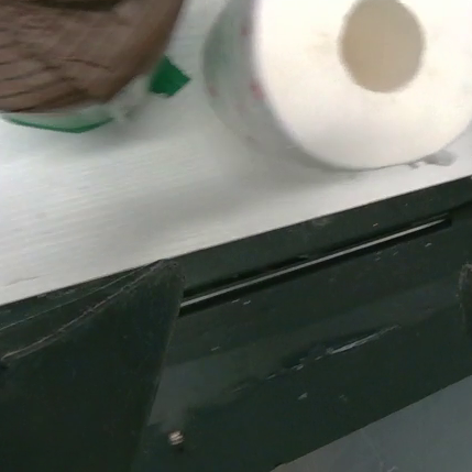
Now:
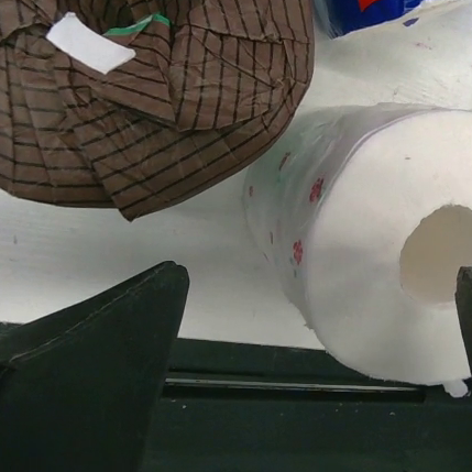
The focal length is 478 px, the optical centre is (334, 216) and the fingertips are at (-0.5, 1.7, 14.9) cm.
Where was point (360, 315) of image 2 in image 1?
[332, 120]
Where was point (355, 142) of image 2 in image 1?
out of view
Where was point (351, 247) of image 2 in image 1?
[295, 61]
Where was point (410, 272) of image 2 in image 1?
[359, 70]
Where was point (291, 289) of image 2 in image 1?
[271, 133]
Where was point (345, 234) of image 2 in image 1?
[285, 52]
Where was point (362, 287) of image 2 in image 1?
[322, 94]
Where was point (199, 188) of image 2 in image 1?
[144, 54]
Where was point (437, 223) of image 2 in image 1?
[363, 19]
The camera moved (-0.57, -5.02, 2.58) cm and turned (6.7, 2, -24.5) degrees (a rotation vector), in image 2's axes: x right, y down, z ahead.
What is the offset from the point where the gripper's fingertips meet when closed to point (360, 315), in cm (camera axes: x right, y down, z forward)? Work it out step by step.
In image 1: (332, 120)
Lens distortion: small
With the camera's turn undone = (332, 120) rotated by (-6.7, -2, 24.5) degrees = (344, 180)
Shift in y = 180 - 315 = -135 px
Pixels from centre = 180 - 216 = -36 px
Depth = (focal length * move down - pixels from centre * move ahead) / shift = (478 * (-5.02) - (-36) * 2.58) / (-135) = (-2399.56 - (-92.88)) / (-135) = -2306.68 / (-135) = 17.1 cm
Right of the camera = (x - centre x) * depth / focal length = (360 - 334) * 17.1 / 478 = 0.9 cm
Down from the camera = (y - centre y) * depth / focal length = (315 - 216) * 17.1 / 478 = 3.5 cm
Offset = (right, down, depth) - fingertips = (0.9, 3.5, 17.1) - (-0.5, 1.7, 14.9) = (1.4, 1.8, 2.2) cm
Would closing now pinch that exact spot? no
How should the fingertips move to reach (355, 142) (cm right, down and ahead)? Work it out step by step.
In image 1: out of view, so can't triangulate
Estimated depth ~ 16.0 cm
Right of the camera = (x - centre x) * depth / focal length = (355 - 334) * 16.0 / 478 = 0.7 cm
Down from the camera = (y - centre y) * depth / focal length = (142 - 216) * 16.0 / 478 = -2.5 cm
Offset = (right, down, depth) - fingertips = (0.7, -2.5, 16.0) - (-0.5, 1.7, 14.9) = (1.2, -4.2, 1.1) cm
Would closing now pinch that exact spot? no
